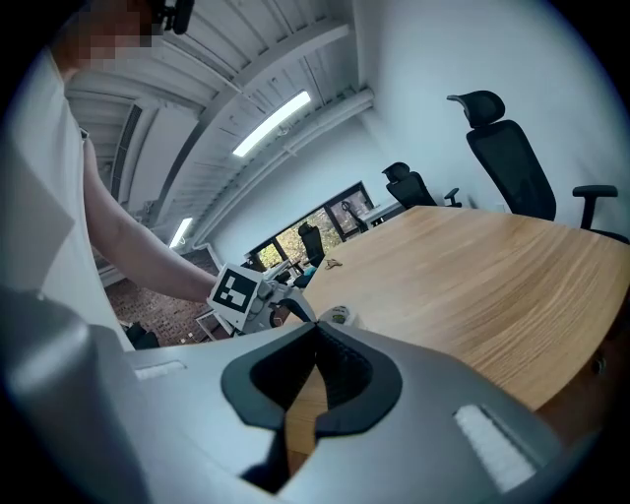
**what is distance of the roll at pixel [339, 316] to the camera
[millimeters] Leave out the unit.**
309

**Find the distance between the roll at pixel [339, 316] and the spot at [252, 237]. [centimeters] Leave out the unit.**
379.0

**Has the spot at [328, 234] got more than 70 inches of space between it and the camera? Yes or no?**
Yes.

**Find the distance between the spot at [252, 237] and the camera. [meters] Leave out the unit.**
3.668

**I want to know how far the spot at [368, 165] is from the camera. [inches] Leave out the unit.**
99.4

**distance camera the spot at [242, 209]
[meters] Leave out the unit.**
3.468

